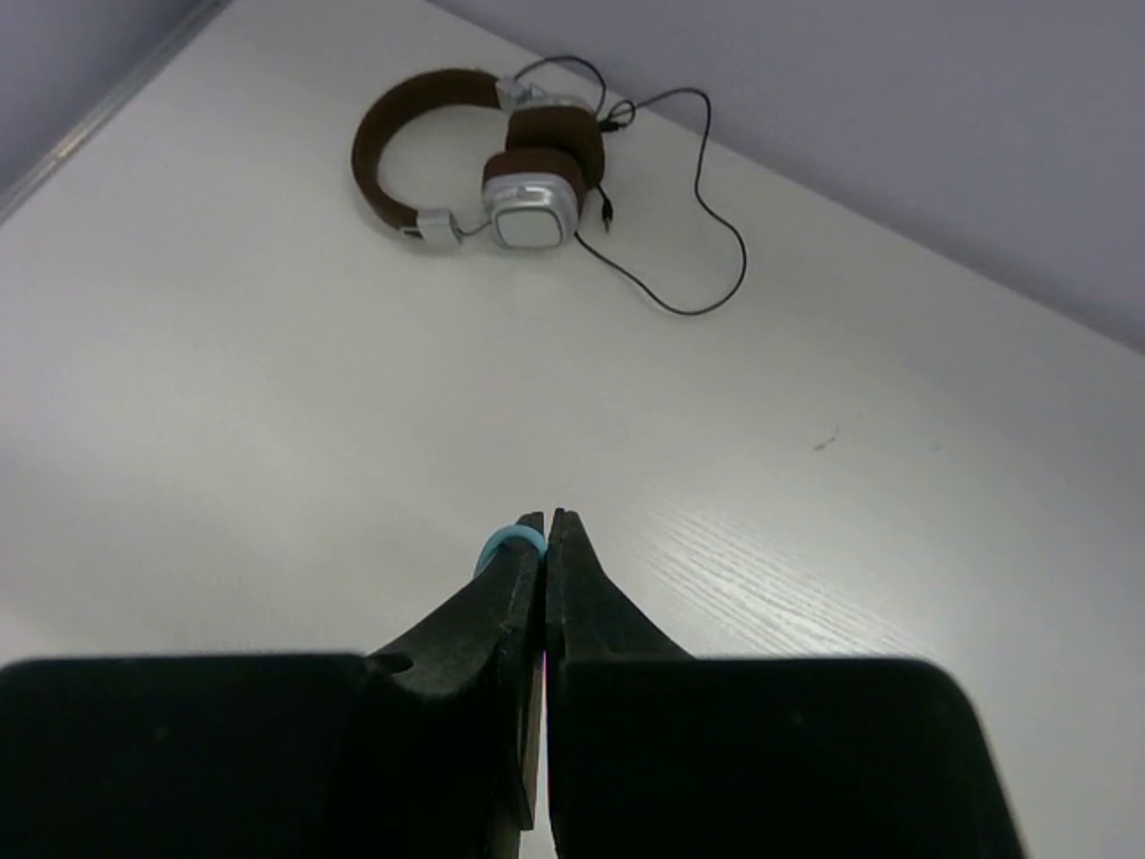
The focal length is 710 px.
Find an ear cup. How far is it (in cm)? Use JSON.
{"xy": [566, 129], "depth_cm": 50.1}
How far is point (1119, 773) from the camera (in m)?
0.425
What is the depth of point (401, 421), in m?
0.506
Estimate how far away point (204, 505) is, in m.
0.488
